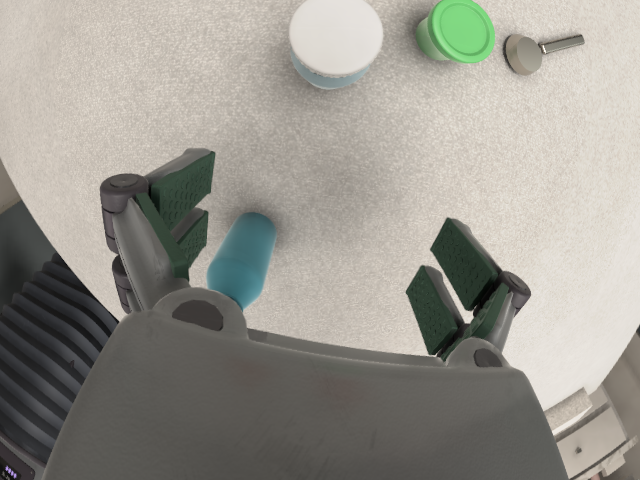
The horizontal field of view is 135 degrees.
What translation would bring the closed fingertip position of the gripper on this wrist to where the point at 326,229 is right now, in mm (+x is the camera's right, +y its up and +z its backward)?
(4, 5, -124)

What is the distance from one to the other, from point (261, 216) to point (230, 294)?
0.303 feet

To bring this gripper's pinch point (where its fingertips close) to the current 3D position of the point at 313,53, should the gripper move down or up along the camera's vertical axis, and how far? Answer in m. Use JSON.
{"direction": "up", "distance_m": 0.060}

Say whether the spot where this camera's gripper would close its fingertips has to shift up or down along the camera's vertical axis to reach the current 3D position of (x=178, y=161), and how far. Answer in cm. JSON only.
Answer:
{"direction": "up", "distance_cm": 2.4}

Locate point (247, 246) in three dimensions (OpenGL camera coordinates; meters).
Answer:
(-0.053, -0.005, -0.195)

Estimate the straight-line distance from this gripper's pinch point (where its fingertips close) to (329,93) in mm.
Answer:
125

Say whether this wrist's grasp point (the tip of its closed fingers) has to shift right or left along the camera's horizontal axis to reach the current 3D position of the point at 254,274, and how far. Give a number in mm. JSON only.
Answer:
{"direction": "left", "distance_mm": 47}

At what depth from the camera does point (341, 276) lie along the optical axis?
282mm

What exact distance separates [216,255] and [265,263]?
38 millimetres

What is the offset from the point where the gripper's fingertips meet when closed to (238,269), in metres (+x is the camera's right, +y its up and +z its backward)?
(-0.056, -0.024, -0.046)

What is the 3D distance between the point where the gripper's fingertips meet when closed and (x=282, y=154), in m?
0.11

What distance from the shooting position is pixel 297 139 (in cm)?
21.0

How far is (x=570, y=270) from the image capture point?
284 mm

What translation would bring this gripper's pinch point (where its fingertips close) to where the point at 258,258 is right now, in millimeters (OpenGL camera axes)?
(-46, -18, -65)

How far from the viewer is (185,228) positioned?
105 millimetres

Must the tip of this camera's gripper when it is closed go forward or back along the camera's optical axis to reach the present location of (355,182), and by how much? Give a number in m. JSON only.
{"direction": "forward", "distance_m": 0.100}

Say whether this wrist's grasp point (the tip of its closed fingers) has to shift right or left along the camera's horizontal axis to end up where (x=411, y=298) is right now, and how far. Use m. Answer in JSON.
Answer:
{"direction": "right", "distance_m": 0.048}

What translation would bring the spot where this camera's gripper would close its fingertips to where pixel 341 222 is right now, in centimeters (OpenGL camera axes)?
(1.8, 1.1, -12.0)

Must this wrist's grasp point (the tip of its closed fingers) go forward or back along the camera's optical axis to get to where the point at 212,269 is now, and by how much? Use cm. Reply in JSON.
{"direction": "forward", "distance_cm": 4.8}

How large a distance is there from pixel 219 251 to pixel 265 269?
0.121ft
